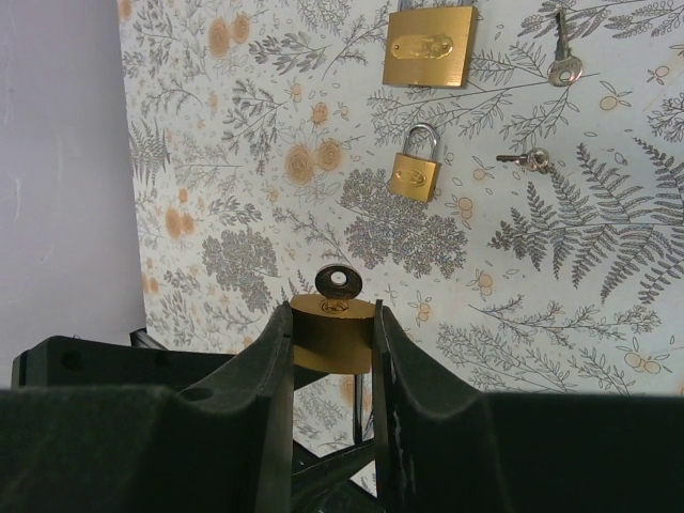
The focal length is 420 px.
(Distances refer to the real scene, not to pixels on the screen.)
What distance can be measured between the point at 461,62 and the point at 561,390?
24.0 centimetres

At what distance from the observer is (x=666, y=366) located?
0.25 meters

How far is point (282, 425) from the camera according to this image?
9.0 centimetres

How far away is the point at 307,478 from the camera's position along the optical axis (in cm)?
15.6

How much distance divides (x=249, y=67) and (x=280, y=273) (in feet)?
0.72

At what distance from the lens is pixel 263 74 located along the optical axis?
0.43 meters

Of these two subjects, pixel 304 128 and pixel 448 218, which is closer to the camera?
pixel 448 218

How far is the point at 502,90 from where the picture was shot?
0.927 feet

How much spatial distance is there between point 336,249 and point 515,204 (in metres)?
0.18

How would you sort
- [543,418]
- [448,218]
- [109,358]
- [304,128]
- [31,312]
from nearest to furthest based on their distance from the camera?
[543,418]
[109,358]
[448,218]
[304,128]
[31,312]

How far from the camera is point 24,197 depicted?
1.990 ft

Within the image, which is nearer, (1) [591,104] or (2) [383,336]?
(2) [383,336]

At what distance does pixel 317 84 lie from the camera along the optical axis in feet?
1.26

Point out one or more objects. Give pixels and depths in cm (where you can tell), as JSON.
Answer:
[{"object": "silver key", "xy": [338, 282]}, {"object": "large brass padlock", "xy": [429, 46], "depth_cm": 29.2}]

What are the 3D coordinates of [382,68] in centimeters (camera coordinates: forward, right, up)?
(33.8, 3.2, 15.5)

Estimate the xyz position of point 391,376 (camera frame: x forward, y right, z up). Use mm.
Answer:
(87, 10, -24)

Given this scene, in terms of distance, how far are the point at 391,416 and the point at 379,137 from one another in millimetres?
302

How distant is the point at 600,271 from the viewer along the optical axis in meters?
0.27
